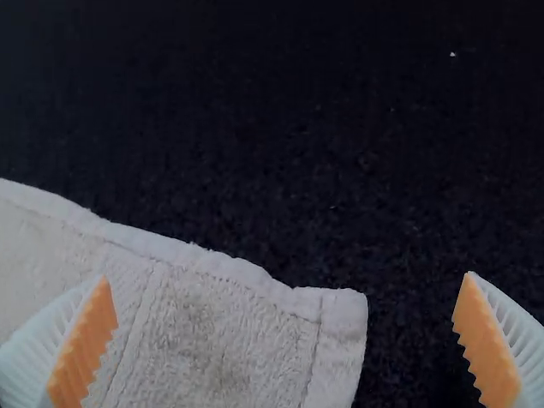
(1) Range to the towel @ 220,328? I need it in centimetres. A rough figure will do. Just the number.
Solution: 13
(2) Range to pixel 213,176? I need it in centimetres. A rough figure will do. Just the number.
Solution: 17
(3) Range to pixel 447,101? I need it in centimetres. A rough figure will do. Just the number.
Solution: 17
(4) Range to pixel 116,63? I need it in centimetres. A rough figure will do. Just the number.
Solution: 22
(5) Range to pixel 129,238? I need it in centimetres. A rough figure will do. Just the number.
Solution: 15
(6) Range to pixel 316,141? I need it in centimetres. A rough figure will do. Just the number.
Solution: 17
